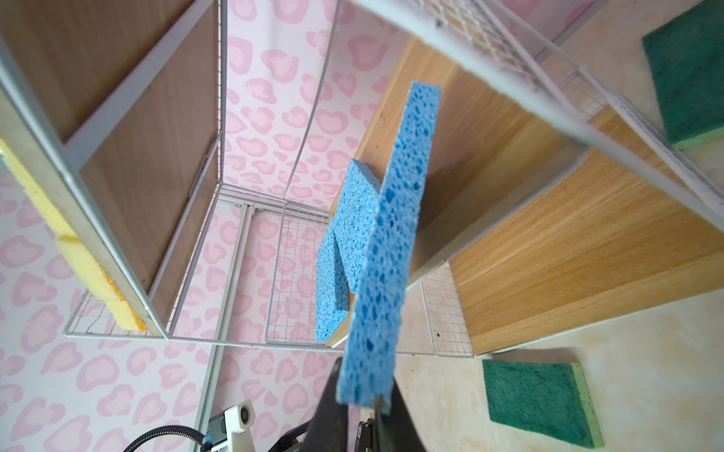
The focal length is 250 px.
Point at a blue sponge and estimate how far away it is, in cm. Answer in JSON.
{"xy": [365, 382], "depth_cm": 6.3}
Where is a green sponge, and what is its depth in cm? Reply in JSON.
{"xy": [539, 397], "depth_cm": 29.0}
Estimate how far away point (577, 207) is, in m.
0.294
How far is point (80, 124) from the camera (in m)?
0.086
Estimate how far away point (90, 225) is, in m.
0.101
